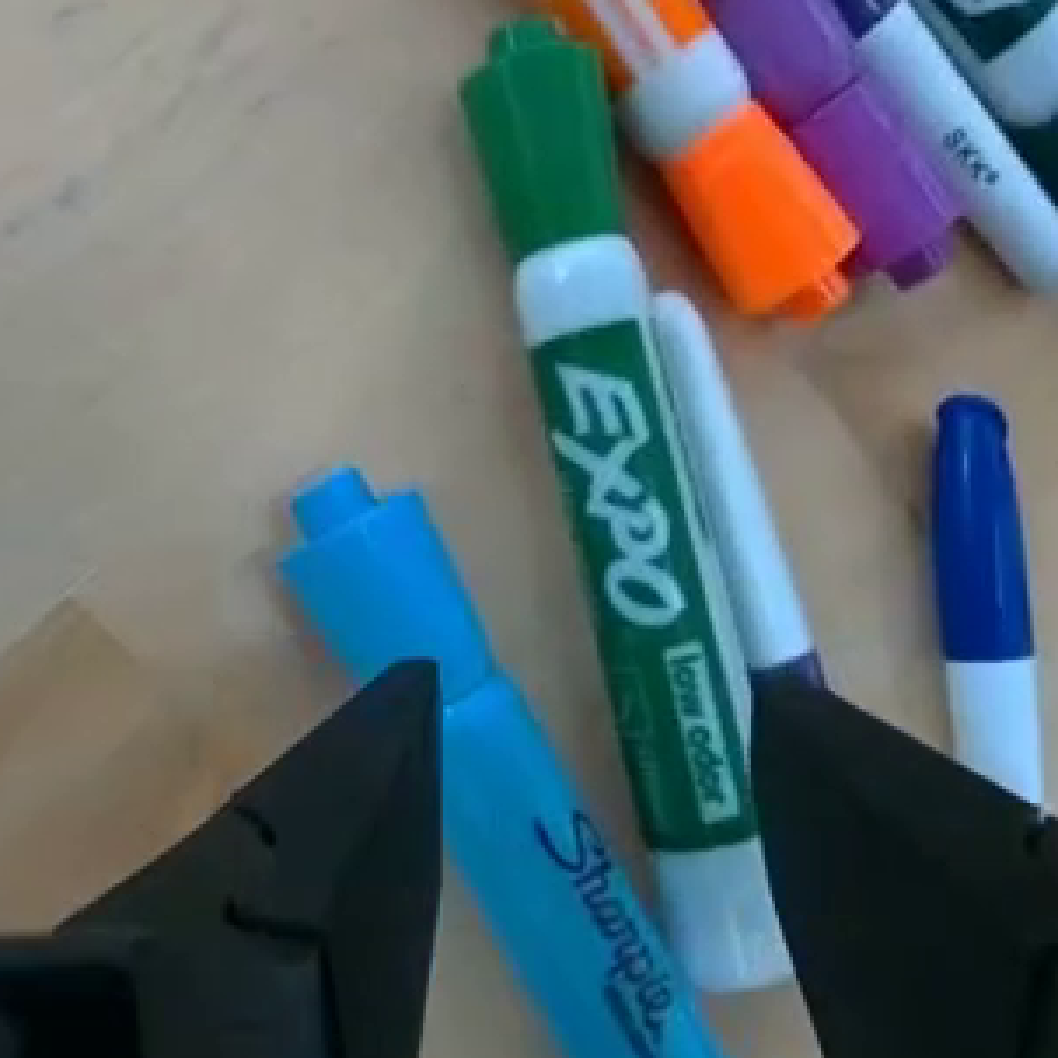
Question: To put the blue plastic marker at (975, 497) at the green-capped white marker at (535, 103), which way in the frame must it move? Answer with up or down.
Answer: up

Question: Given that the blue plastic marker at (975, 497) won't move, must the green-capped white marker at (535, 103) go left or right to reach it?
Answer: right

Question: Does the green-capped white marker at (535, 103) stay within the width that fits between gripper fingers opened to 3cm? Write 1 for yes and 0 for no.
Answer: 1

